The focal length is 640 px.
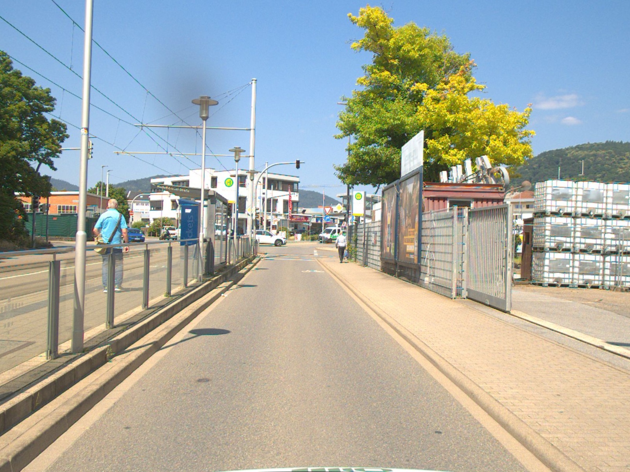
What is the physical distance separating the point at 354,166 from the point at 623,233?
15.7 meters

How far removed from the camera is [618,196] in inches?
840

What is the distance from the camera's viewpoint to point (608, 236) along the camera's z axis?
21.3m

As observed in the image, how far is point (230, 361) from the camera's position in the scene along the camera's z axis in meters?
7.79

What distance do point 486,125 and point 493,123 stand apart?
1.21 ft

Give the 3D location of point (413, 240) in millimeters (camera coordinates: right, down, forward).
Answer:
(3031, 139, 19650)

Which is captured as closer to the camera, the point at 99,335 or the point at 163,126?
the point at 99,335

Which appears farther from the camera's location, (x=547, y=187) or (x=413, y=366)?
(x=547, y=187)

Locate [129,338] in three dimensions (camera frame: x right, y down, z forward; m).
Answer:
(-2.31, 1.22, 7.92)

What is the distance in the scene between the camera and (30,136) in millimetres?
38947

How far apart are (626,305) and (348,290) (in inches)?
272

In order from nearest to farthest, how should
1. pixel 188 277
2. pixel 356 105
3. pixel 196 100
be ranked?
1. pixel 188 277
2. pixel 196 100
3. pixel 356 105

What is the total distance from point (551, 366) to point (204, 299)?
27.4ft

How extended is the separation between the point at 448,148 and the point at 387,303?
20299 mm

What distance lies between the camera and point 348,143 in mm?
34805

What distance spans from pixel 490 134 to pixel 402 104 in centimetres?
482

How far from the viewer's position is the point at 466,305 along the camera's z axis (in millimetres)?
13325

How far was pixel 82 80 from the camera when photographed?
6.49m

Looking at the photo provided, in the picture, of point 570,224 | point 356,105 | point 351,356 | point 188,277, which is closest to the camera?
point 351,356

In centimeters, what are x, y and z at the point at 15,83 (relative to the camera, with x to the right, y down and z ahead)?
(-1777, -863, 3751)

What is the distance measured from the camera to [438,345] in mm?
8621

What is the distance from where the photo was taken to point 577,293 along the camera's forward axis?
1782 cm

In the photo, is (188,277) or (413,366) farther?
(188,277)
